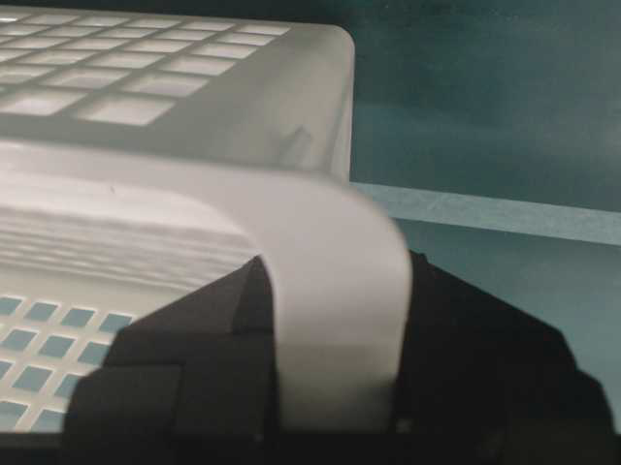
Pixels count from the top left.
(1) Depth of the spot at pixel <539, 198> from the viewer? Give it in millimeters.
Solution: 189
(2) Depth of the spot at pixel <392, 293> from the viewer? Give it in millimeters.
Solution: 88
(3) Depth of the spot at pixel <335, 408> from the viewer? Give it in millimeters.
Solution: 97
(4) Depth of the spot at pixel <403, 137> from the viewer? Give it in millimeters.
Solution: 187
(5) Depth of the spot at pixel <569, 141> from the viewer? Give it in millimeters.
Solution: 178
(6) Depth of the spot at pixel <366, 230> from the viewer? Give it in millimeters.
Solution: 84
